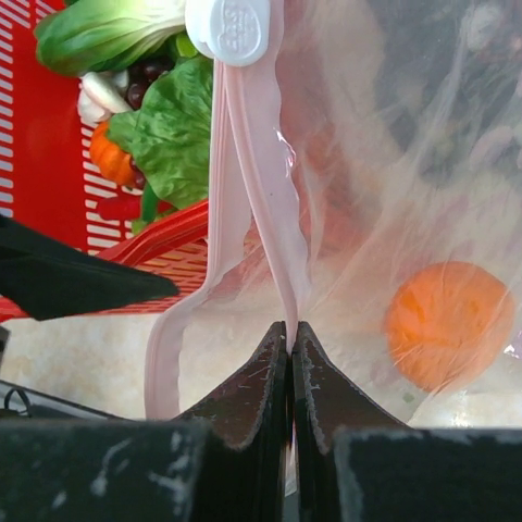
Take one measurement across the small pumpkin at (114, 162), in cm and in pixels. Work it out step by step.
Actual size ≈ 6.8 cm
Opposite edges: (94, 133), (130, 186)
Size in pixels = √((130 − 94)² + (186 − 133)²) = 64 px
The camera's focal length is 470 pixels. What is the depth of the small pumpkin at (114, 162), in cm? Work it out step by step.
Distance from the camera = focal length × actual size ÷ size in pixels = 470 × 6.8 ÷ 64 = 49.9 cm
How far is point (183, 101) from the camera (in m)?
0.319
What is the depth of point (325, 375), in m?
0.099
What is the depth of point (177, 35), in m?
0.443
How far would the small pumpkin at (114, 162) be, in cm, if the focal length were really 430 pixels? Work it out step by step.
Distance from the camera = focal length × actual size ÷ size in pixels = 430 × 6.8 ÷ 64 = 45.7 cm
